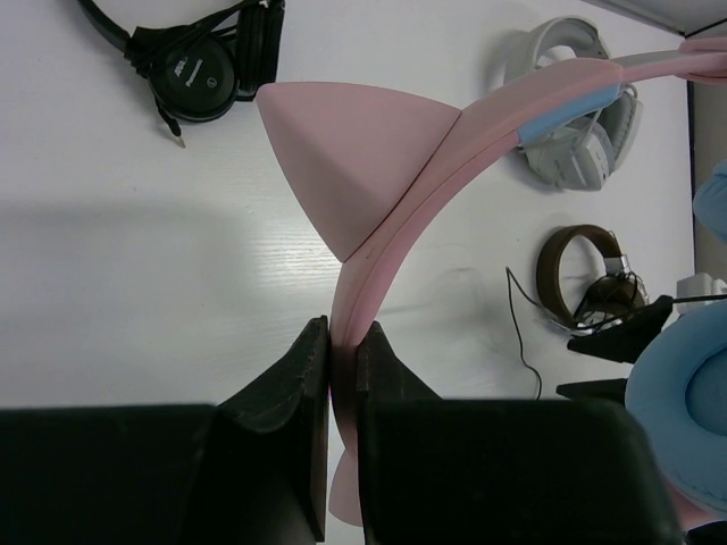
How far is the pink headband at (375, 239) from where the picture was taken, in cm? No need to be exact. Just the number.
11
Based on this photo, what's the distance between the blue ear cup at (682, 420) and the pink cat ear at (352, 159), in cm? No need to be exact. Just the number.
15
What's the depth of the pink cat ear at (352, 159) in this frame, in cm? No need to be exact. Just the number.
10
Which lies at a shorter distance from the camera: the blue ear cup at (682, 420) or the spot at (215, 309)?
blue ear cup at (682, 420)
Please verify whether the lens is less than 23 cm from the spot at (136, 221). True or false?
False.
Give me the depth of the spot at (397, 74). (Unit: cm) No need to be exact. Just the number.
48
